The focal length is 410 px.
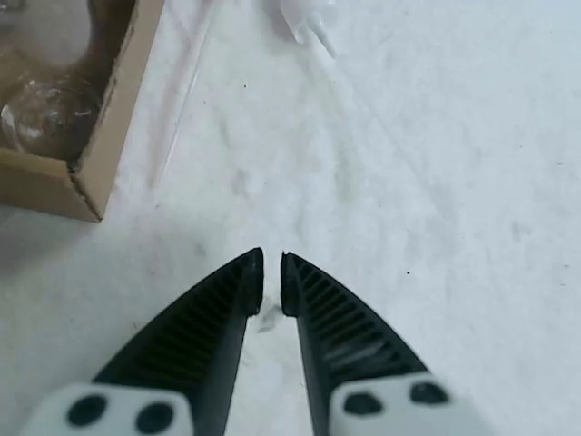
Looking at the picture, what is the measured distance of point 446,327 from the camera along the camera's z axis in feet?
0.713

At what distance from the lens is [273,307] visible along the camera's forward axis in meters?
0.192

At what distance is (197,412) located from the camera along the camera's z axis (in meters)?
0.080

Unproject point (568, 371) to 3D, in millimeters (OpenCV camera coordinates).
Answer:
(155, 87, 234)

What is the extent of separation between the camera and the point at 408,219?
0.227 meters

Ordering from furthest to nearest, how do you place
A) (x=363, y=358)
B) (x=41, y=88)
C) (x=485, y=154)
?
(x=485, y=154)
(x=41, y=88)
(x=363, y=358)

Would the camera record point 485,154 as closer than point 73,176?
No

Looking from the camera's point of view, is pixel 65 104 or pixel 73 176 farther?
pixel 65 104

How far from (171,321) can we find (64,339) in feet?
0.288

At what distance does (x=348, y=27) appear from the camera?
0.243 metres

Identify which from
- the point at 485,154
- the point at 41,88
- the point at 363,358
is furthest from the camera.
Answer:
the point at 485,154

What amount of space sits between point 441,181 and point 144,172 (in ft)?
0.531

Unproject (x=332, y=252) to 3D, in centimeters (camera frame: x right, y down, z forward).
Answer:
(1.7, 1.7, 20.7)

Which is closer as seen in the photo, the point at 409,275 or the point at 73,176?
the point at 73,176

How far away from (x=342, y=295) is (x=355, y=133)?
0.131 meters

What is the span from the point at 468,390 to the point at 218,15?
239mm

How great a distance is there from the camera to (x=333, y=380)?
8.7 cm

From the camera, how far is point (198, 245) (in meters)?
0.189

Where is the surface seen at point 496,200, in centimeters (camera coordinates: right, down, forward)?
(11.8, -1.1, 24.6)

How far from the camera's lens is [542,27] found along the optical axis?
0.301 metres

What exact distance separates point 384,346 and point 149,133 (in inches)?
5.92

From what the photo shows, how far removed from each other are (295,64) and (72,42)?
10.9 cm

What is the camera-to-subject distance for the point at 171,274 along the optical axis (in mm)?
182
